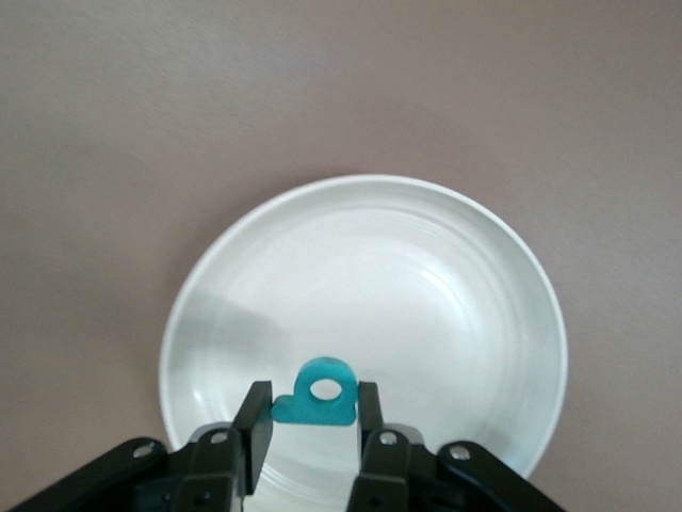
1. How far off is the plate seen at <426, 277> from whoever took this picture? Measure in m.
about 0.214 m
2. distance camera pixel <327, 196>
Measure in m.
about 0.189 m
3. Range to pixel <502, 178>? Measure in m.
about 0.217 m
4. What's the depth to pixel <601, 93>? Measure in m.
about 0.216 m
